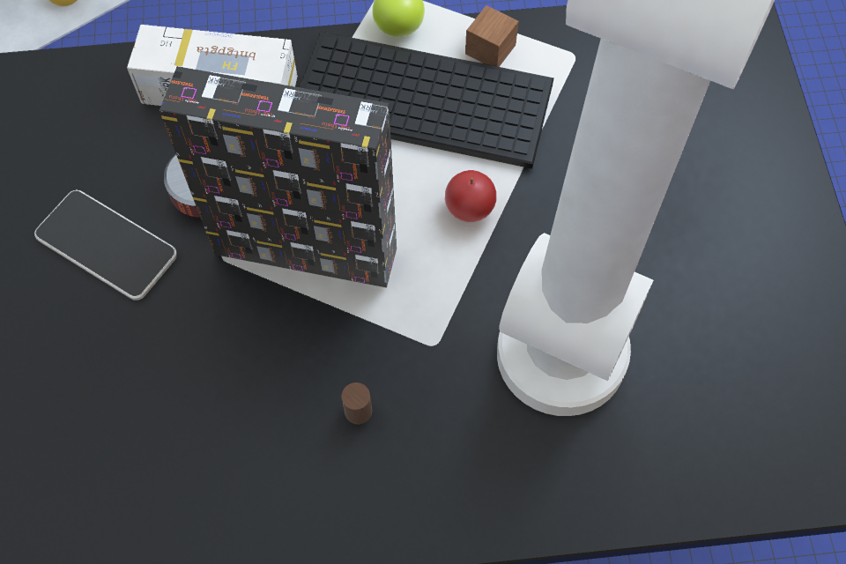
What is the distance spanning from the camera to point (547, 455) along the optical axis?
3.621 ft

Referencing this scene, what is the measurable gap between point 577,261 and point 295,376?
0.378 metres

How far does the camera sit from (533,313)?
1.000 m

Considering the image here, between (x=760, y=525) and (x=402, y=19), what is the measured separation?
28.18 inches

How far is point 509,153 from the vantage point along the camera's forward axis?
1.253 m

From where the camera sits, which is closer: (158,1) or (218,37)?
(218,37)

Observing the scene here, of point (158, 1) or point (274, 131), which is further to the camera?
point (158, 1)

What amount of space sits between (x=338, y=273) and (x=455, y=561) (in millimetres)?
340

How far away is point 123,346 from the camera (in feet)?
3.807

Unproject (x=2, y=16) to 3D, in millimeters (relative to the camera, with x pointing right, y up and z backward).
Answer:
(-869, 549, -2187)

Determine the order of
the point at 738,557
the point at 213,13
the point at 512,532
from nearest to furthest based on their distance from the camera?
1. the point at 512,532
2. the point at 738,557
3. the point at 213,13

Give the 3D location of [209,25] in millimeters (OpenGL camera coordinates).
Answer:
(-440, 529, -2181)

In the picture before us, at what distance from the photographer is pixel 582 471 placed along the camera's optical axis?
1.096 meters

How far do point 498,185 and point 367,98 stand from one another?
195 millimetres

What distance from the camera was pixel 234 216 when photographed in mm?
1113

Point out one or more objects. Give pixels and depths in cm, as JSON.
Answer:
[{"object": "cylinder", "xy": [357, 403], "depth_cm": 108.1}, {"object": "keyboard", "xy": [438, 97], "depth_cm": 128.6}]

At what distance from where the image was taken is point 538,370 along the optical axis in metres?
1.108

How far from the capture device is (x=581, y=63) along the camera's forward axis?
133.0cm
